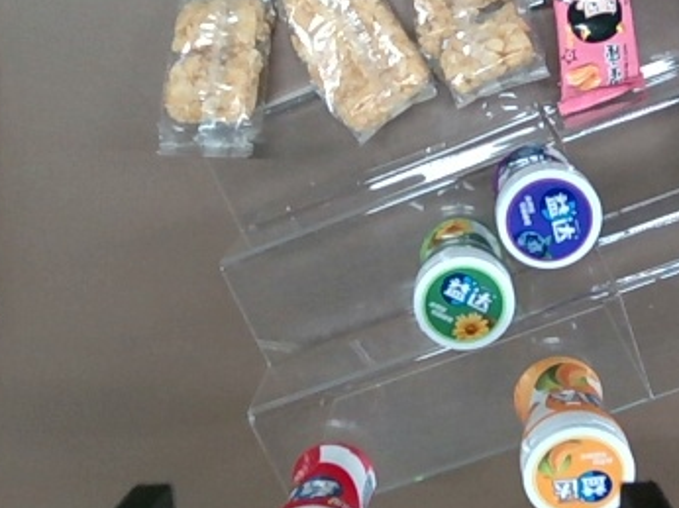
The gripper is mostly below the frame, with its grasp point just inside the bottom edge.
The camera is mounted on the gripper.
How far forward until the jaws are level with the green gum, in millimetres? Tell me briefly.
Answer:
Looks like 253mm.
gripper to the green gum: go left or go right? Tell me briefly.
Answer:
The green gum? right.
